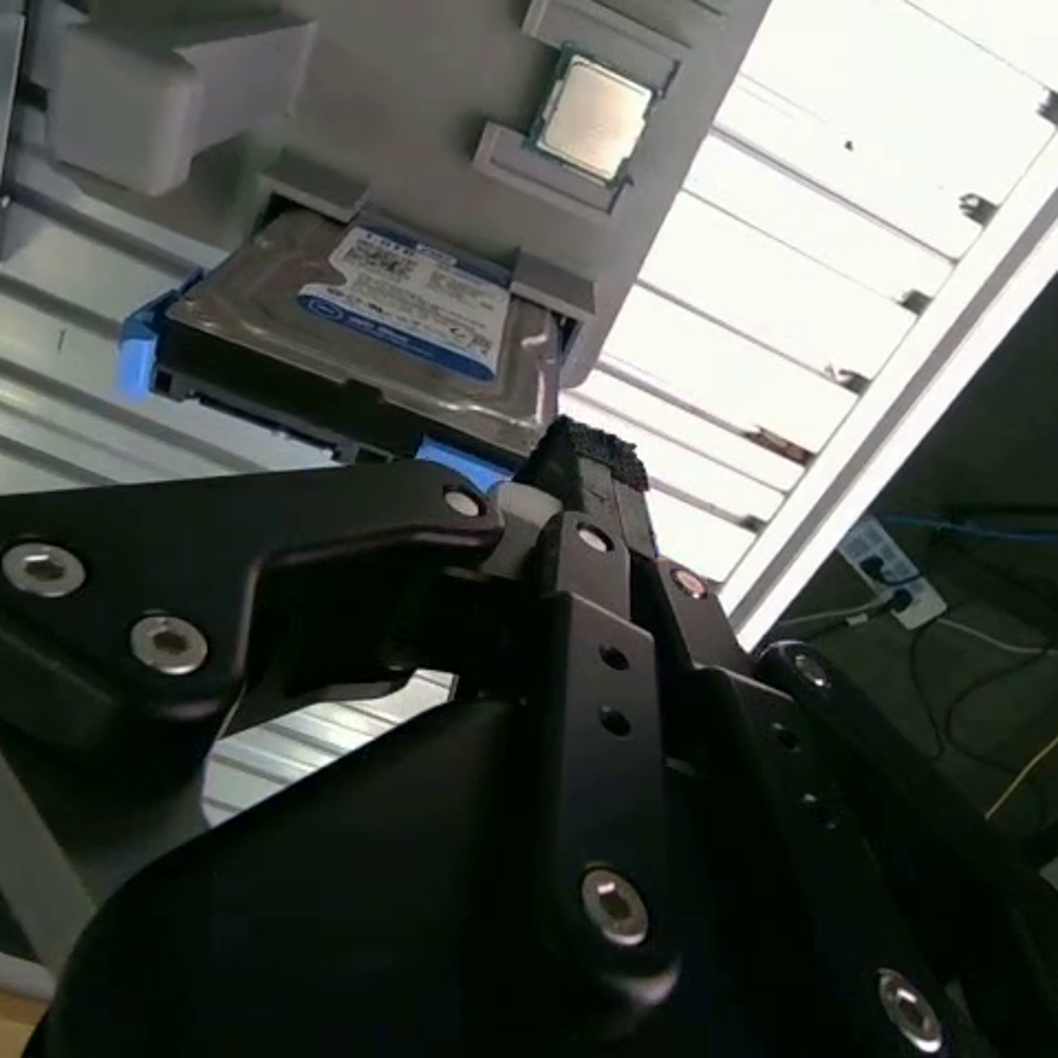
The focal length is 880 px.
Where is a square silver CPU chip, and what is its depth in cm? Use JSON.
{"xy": [598, 109], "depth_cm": 30.3}
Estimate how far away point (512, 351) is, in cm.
27.4
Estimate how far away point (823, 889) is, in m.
0.073
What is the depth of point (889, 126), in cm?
32.1
